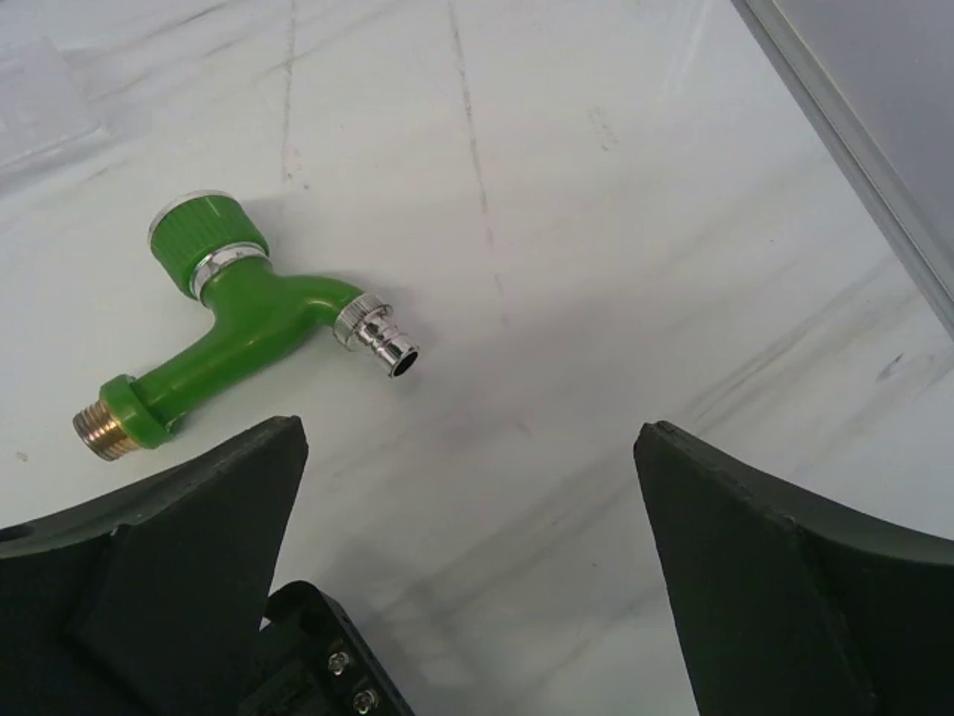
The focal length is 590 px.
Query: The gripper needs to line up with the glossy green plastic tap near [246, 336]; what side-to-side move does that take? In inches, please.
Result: My estimate is 3.1 inches left.
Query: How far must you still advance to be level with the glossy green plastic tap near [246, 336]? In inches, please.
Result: 2.3 inches or so.
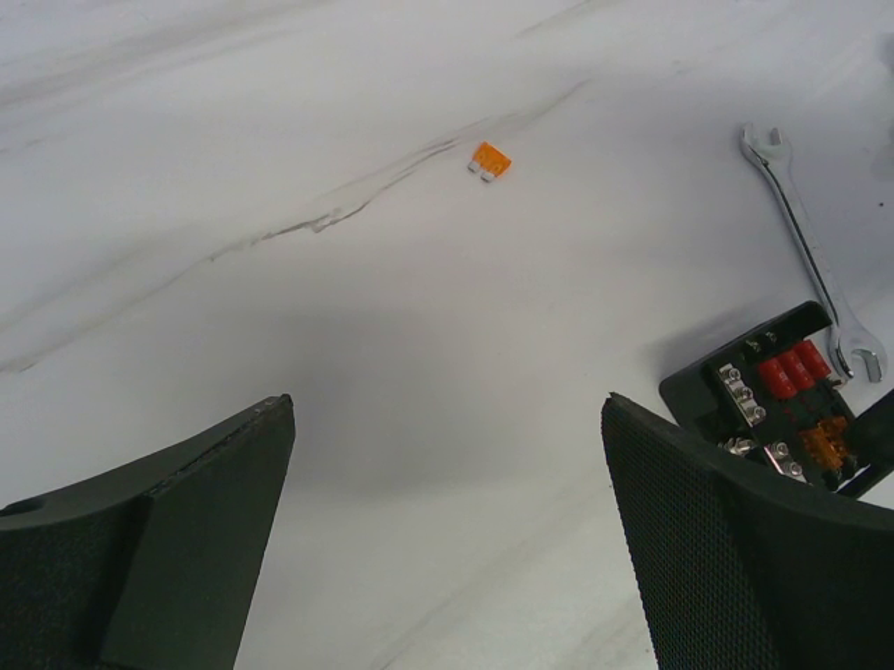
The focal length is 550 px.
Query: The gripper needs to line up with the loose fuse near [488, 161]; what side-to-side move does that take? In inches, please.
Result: My estimate is 1.1 inches right.
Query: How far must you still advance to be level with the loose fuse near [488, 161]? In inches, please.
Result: 7.0 inches or so.
